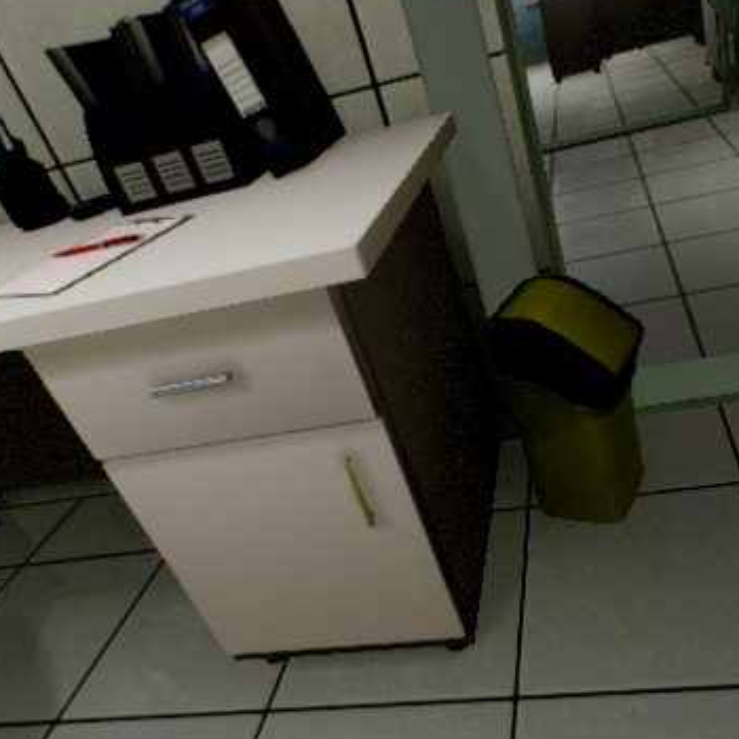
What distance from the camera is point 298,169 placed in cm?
131

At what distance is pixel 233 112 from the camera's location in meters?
1.36

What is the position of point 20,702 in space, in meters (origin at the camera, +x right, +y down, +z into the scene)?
(-0.76, 0.74, 1.65)

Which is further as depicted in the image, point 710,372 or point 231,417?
point 710,372

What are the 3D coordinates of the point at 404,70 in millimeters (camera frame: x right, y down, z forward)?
(83, -634, 1449)

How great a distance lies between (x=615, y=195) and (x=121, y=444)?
9.55 ft

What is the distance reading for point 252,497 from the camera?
1164 millimetres

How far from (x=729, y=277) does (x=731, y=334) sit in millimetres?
408

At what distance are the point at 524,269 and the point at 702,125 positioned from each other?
3.17m

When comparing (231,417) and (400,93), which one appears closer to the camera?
(231,417)

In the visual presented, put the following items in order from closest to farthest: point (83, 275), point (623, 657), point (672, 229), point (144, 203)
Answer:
1. point (83, 275)
2. point (623, 657)
3. point (144, 203)
4. point (672, 229)

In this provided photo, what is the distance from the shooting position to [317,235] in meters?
0.89

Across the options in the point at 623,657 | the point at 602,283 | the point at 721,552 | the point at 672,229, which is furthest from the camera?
the point at 672,229

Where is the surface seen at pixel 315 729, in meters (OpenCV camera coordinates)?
(-0.09, 0.67, 1.29)

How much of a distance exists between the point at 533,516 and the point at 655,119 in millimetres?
3744

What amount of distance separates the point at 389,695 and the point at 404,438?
55 cm

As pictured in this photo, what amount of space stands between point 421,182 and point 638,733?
97 centimetres

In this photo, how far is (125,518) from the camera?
2.19 metres

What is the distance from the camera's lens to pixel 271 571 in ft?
4.11

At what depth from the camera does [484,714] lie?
1176mm

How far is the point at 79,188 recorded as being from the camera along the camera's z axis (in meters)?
1.80

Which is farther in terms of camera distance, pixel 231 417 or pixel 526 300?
pixel 526 300

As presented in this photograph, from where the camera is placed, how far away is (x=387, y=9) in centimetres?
140
